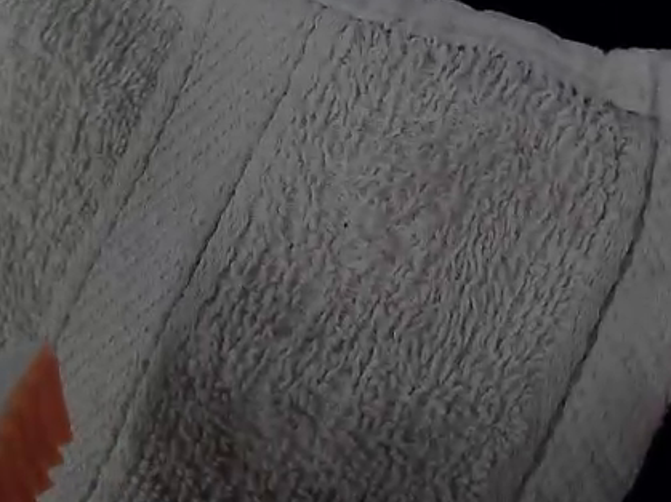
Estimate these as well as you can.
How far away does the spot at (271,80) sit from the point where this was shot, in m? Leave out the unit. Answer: 0.140
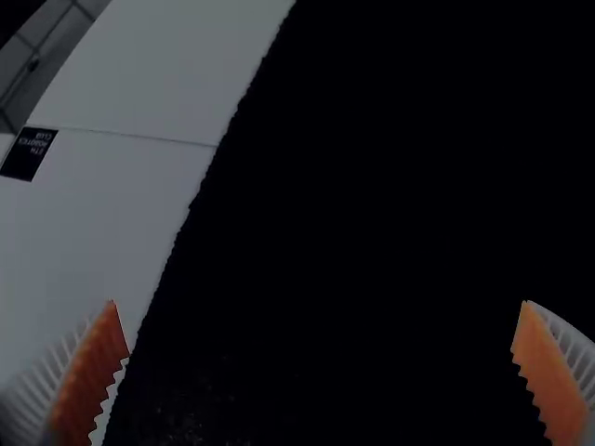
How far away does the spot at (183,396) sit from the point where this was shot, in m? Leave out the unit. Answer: 0.230
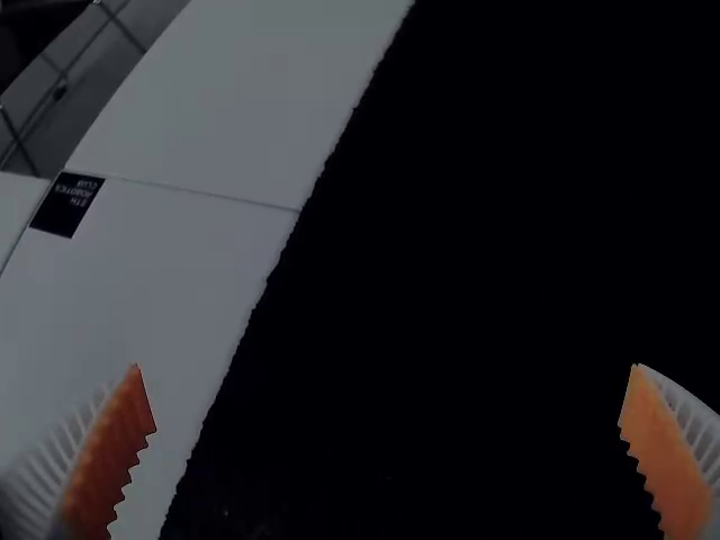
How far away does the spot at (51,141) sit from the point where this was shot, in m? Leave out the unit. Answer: 1.584
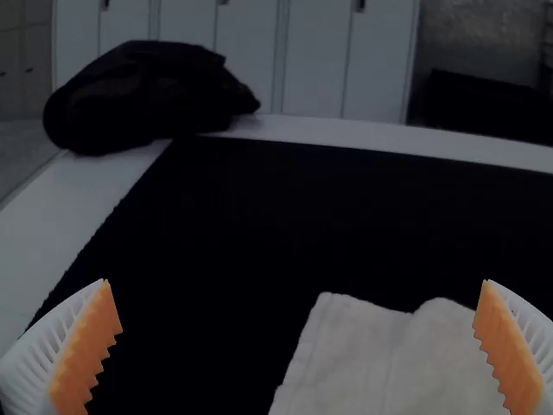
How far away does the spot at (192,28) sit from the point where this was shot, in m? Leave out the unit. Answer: 3.208
